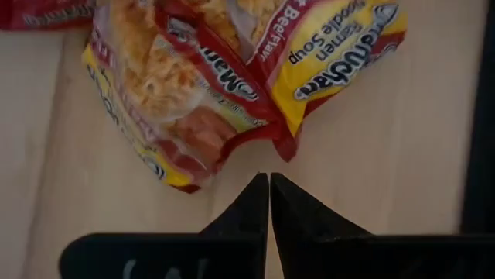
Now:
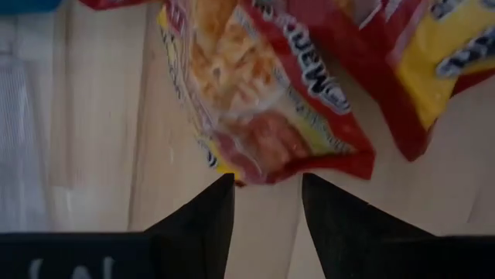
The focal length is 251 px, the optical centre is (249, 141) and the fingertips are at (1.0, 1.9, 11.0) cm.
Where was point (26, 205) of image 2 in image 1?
out of view
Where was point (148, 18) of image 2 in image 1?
[64, 52]
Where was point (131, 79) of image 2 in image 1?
[41, 105]
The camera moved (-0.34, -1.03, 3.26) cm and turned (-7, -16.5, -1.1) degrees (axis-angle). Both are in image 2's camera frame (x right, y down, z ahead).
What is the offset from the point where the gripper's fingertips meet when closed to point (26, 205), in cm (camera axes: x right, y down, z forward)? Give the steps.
In image 1: out of view, so can't triangulate
Depth by eye ≈ 23.0 cm
Right of the camera ≈ -20.7 cm
Down from the camera ≈ 5.9 cm
From the fingertips = (right, down, depth) - fingertips = (-20.7, 5.9, 23.0) - (1.0, 1.9, 11.0) = (-21.7, 4.0, 12.0) cm
Between the fingers? no
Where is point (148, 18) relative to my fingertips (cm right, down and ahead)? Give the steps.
In image 1: (64, 52)
Lens distortion: small, but the shift is too small to rely on once the turn is undone
Depth by eye ≈ 18.5 cm
Right of the camera = (x - centre x) * depth / focal length = (148 - 249) * 18.5 / 251 = -7.4 cm
Down from the camera = (y - centre y) * depth / focal length = (18 - 141) * 18.5 / 251 = -9.1 cm
From the fingertips = (right, down, depth) - fingertips = (-7.4, -9.1, 18.5) - (1.0, 1.9, 11.0) = (-8.4, -11.0, 7.5) cm
Between the fingers? no
